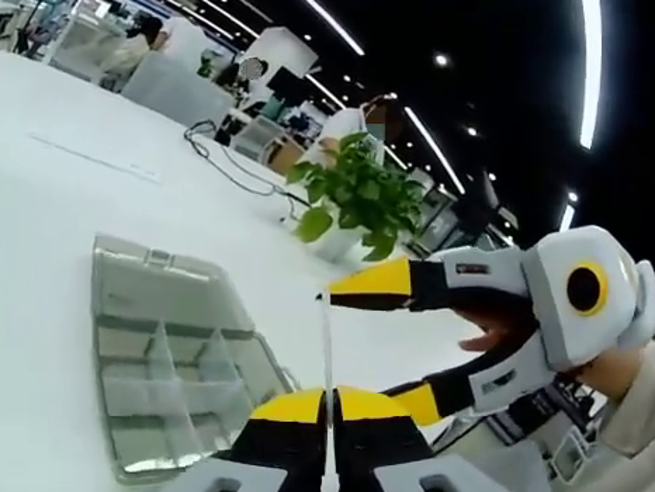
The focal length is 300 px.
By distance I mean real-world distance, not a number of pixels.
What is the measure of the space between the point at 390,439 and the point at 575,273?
123 mm

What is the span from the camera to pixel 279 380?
238 millimetres

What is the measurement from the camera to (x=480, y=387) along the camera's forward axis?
12.3 centimetres

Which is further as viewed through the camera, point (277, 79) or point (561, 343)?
point (277, 79)

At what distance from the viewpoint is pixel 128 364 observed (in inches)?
7.32

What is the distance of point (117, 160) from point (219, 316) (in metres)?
0.390

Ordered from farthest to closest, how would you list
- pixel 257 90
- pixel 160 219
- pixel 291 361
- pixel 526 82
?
pixel 257 90 → pixel 526 82 → pixel 160 219 → pixel 291 361

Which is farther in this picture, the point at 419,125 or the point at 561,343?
the point at 419,125

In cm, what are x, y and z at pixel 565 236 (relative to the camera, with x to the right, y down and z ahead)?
(12.5, -0.6, 11.9)

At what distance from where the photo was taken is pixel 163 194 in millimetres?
456

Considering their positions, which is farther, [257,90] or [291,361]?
[257,90]

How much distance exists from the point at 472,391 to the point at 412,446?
7.8 cm

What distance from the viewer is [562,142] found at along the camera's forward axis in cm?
273.5

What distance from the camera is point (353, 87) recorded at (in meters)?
5.363

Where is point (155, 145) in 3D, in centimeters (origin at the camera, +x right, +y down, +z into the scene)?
(-41.8, -24.8, 60.5)

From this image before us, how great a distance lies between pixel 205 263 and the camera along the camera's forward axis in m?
0.334

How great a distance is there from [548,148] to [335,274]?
408.7cm

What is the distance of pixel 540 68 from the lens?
6.793 feet

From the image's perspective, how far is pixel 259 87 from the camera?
4.394m

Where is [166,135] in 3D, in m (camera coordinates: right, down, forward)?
(-0.463, -0.323, 0.724)

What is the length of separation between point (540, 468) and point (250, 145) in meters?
3.216

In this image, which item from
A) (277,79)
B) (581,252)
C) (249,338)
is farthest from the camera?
(277,79)

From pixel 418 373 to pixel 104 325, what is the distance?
0.536m
